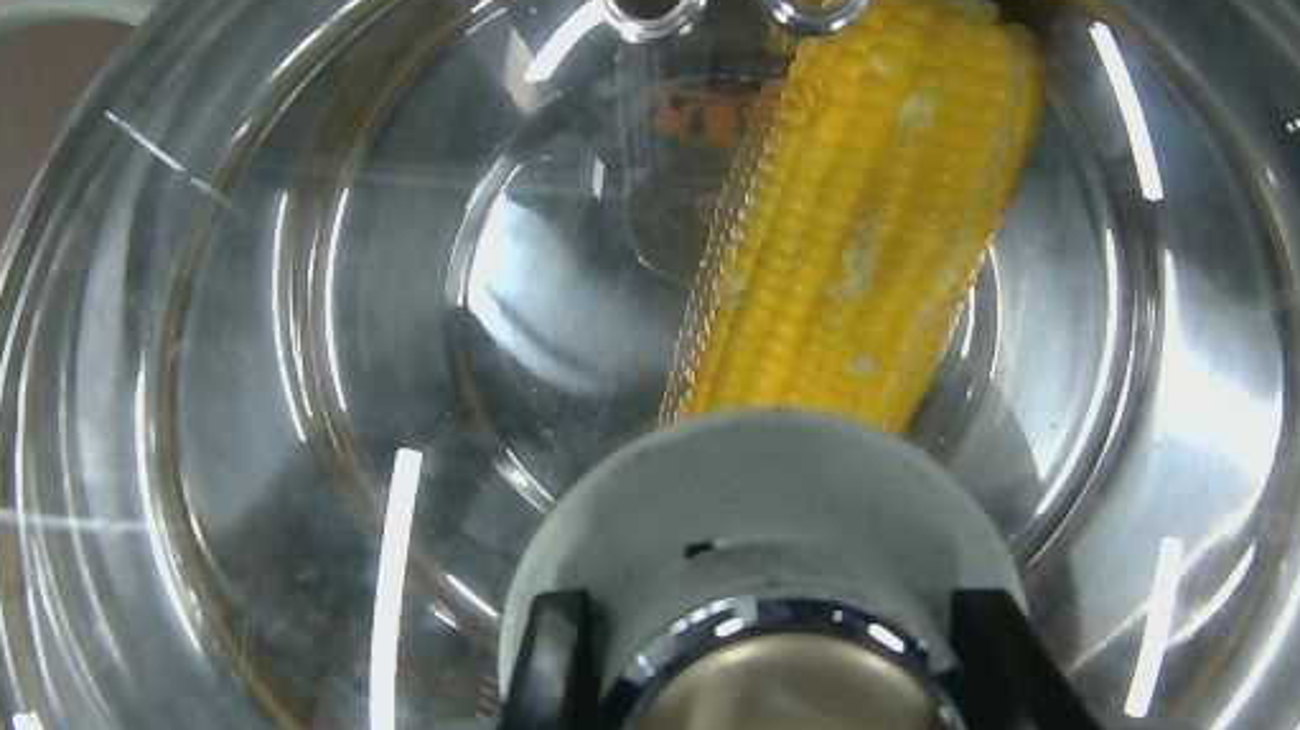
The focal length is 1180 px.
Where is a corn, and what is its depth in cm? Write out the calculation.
Location: (858, 217)
Endpoints: (739, 170), (973, 271)
Size in the image = √((973 − 739)² + (271 − 170)²) = 255 px
True size ≈ 5.0 cm
Depth = focal length × true size ÷ size in the image = 1180 × 5.0 ÷ 255 = 23.1 cm
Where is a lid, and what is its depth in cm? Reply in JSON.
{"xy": [359, 242], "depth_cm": 24.7}
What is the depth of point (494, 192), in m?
0.260
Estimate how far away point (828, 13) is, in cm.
21.8
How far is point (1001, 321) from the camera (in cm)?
27.6
